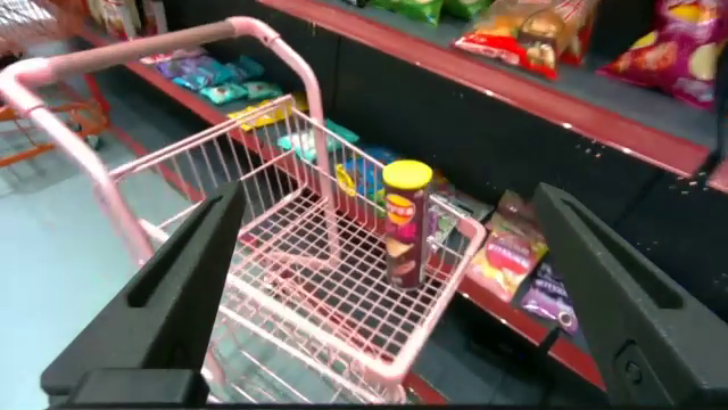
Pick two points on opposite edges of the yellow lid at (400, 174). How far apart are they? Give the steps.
True size ≈ 7.0 cm
Endpoints: (382, 174), (432, 174)
Size in the image = 432 - 382 = 50 px
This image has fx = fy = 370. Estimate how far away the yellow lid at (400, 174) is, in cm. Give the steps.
Depth = focal length × true size / size in the image = 370 × 7.0 / 50 = 51.8 cm
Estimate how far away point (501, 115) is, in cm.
86.6
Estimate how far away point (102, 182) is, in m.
0.425
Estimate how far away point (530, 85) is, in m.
0.525
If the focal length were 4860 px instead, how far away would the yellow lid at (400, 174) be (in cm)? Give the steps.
Depth = focal length × true size / size in the image = 4860 × 7.0 / 50 = 680.4 cm
